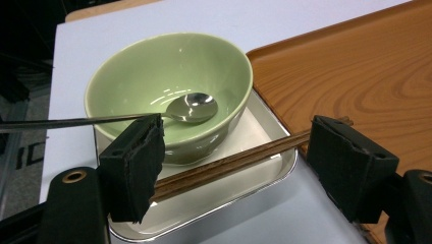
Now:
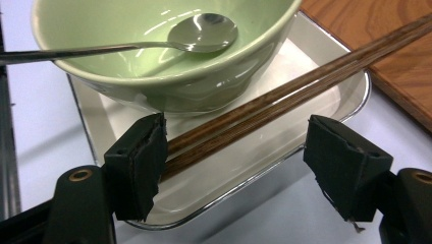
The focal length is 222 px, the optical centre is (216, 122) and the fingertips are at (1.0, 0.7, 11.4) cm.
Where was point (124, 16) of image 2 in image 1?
[139, 92]
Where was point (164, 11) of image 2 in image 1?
[166, 89]
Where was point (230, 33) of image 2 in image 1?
[212, 109]
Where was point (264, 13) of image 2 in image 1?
[234, 101]
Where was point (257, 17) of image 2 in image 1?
[231, 101]
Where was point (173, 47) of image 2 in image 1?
[170, 117]
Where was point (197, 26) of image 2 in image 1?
[189, 103]
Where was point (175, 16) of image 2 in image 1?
[173, 93]
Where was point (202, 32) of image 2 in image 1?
[192, 107]
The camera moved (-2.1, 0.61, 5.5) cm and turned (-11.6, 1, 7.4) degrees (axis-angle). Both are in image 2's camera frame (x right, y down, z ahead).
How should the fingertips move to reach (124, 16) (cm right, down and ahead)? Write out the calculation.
Match in image 1: (139, 92)
Lens distortion: small
Corrected for the turn = (139, 92) rotated by (11.6, -1, -7.4) degrees = (125, 55)
Parallax in y = 55 - 16 = 39 px
Pixels from centre = 55 - 122 = -67 px
Depth = (focal length · move down - pixels from centre · move ahead) / parallax = (222 · 0.61 - (-67) · 5.5) / 39 = (135.42 - (-368.5)) / 39 = 503.92 / 39 = 12.9 cm
Right of the camera = (x - centre x) · depth / focal length = (124 - 216) · 12.9 / 222 = -5.3 cm
Down from the camera = (y - centre y) · depth / focal length = (16 - 122) · 12.9 / 222 = -6.2 cm
Offset = (right, down, depth) - fingertips = (-5.3, -6.2, 12.9) - (1.0, 0.7, 11.4) = (-6.3, -6.9, 1.5) cm
Would closing now pinch that exact spot? no
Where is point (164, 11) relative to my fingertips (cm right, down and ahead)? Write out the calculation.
Match in image 1: (166, 89)
Lens distortion: small
Corrected for the turn = (166, 89) rotated by (11.6, -1, -7.4) degrees = (152, 48)
Parallax in y = 48 - 11 = 37 px
Pixels from centre = 48 - 122 = -74 px
Depth = (focal length · move down - pixels from centre · move ahead) / parallax = (222 · 0.61 - (-74) · 5.5) / 37 = (135.42 - (-407)) / 37 = 542.42 / 37 = 14.7 cm
Right of the camera = (x - centre x) · depth / focal length = (164 - 216) · 14.7 / 222 = -3.4 cm
Down from the camera = (y - centre y) · depth / focal length = (11 - 122) · 14.7 / 222 = -7.3 cm
Offset = (right, down, depth) - fingertips = (-3.4, -7.3, 14.7) - (1.0, 0.7, 11.4) = (-4.4, -8.0, 3.3) cm
Would closing now pinch that exact spot? no
